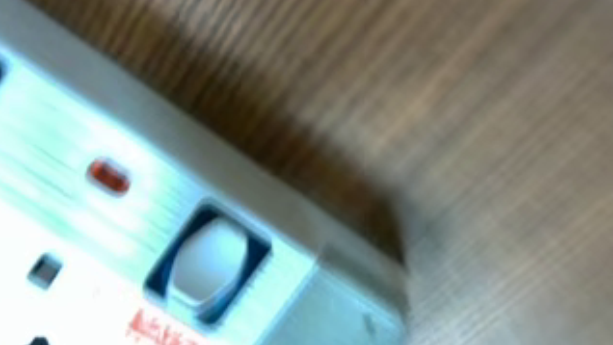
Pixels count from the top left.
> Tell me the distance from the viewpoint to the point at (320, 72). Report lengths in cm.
It's about 12.1 cm away.
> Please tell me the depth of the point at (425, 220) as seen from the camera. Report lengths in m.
0.132 m or so.
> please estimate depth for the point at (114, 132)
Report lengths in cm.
That's 11.2 cm.
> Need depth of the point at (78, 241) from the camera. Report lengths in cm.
I'd estimate 11.8 cm.
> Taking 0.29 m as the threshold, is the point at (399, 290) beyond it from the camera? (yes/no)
No
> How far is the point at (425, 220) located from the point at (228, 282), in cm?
Best guess: 4.3 cm.
